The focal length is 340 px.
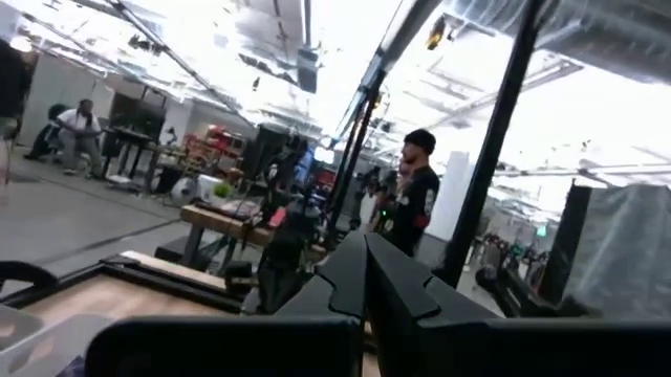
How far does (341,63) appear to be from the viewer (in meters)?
3.806

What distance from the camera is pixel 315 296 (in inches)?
2.51

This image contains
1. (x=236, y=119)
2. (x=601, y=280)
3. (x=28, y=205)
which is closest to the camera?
(x=601, y=280)

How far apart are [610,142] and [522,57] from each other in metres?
3.873

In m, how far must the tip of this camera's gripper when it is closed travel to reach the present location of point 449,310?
0.051

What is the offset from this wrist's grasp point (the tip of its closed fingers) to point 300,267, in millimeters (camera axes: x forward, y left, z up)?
(506, 79, -118)

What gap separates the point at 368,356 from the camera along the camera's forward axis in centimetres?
78.0

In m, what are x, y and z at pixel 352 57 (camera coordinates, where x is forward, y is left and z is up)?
(3.657, -0.156, 1.456)

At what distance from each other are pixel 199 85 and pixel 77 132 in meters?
1.592

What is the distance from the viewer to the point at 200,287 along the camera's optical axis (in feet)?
2.649

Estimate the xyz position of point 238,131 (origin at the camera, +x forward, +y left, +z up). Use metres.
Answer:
(4.716, 1.388, 0.841)

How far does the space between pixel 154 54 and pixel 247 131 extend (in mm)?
1549

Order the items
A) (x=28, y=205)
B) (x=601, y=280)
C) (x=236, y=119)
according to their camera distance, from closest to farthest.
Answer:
(x=601, y=280), (x=28, y=205), (x=236, y=119)

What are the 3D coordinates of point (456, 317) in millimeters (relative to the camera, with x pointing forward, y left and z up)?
(56, -20, -21)

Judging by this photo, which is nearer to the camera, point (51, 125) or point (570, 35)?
point (570, 35)

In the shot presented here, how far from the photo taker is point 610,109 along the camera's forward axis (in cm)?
314.7

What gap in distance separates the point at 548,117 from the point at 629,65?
1.376 meters

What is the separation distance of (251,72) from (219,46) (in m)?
0.611

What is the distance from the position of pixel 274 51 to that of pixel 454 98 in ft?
7.285

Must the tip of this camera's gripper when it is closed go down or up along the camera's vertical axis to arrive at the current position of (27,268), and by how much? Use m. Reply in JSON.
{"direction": "down", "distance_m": 0.108}

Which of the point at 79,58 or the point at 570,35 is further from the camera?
the point at 79,58

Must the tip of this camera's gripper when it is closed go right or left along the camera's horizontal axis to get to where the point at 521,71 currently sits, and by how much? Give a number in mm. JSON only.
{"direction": "right", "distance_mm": 394}

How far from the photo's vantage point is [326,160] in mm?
4518

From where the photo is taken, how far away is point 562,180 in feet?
13.643

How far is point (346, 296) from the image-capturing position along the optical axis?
0.211 ft

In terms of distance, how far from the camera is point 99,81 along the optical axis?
4.449m

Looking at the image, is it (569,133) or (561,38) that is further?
(569,133)
